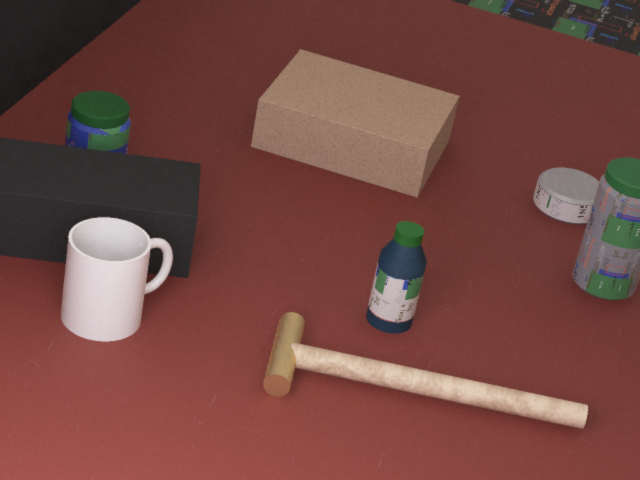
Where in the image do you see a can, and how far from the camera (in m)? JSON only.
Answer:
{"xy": [566, 195], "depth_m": 1.967}

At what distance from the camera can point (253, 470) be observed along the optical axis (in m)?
1.499

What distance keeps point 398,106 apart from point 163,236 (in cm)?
43.3

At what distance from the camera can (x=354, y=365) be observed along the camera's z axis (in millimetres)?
1625

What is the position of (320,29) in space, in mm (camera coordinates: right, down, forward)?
(1, -301, 2331)

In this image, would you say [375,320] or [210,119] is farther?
[210,119]

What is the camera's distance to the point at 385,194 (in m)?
1.966

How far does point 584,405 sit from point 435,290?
25.0 cm

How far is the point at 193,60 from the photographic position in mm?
2181

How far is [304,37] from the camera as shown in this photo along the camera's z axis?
90.53 inches

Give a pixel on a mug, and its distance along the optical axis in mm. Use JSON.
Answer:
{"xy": [108, 286], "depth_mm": 1591}

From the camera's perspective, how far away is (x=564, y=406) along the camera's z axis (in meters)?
1.623

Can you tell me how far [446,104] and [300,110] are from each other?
199mm

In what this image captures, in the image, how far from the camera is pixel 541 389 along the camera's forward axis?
5.519 feet

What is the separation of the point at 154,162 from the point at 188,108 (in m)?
0.296

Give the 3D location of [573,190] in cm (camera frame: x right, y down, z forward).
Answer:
(30.8, -6.0, 198.0)

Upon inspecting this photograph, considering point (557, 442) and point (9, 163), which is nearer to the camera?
point (557, 442)

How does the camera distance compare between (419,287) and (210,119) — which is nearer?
(419,287)

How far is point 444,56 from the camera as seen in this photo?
2.324m
